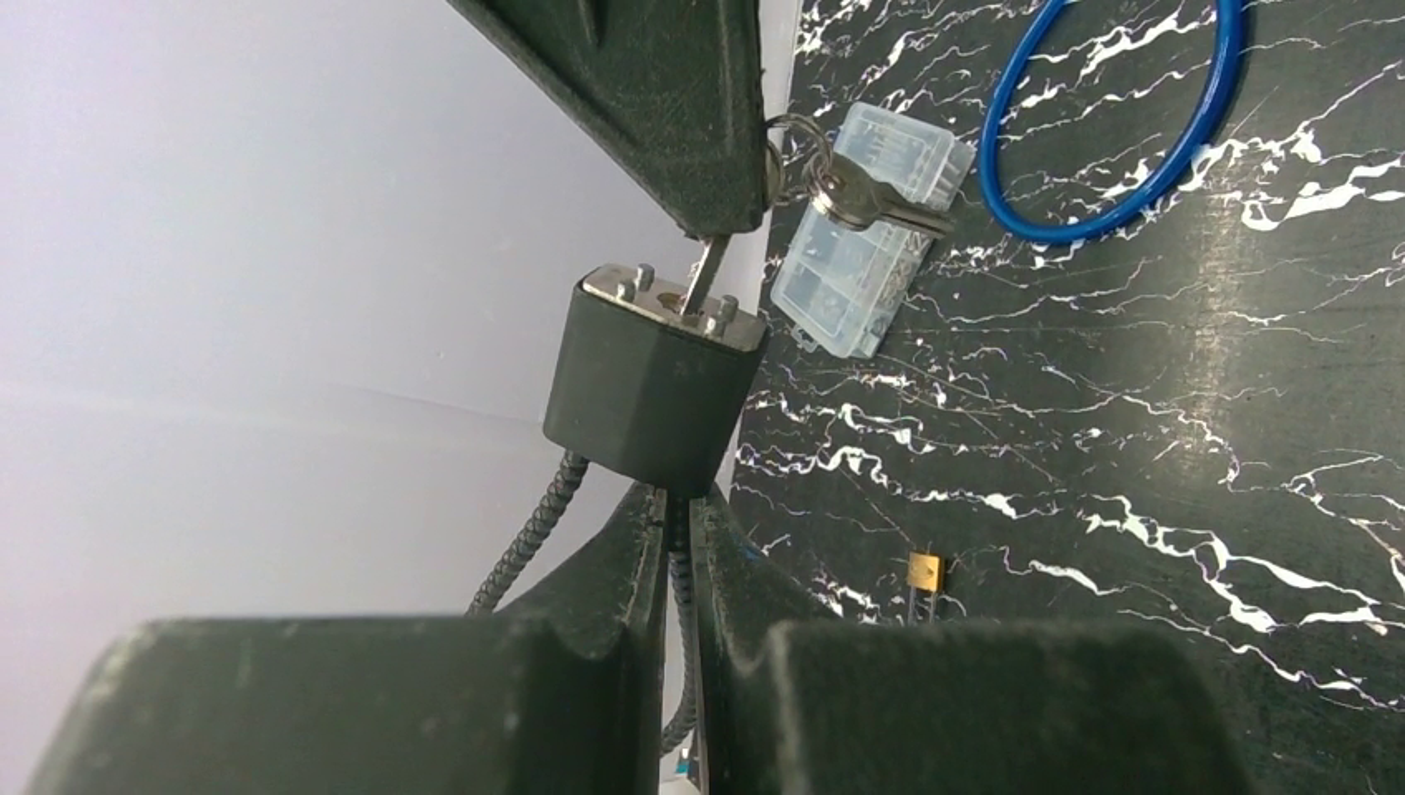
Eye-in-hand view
Input: Is the dark lock narrow enough for the jaws at an opening of 16 mm?
(A) No
(B) Yes
Output: (A) No
Input: In the image, should the dark lock move up or down to reach the key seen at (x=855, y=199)?
(A) down
(B) up
Output: (B) up
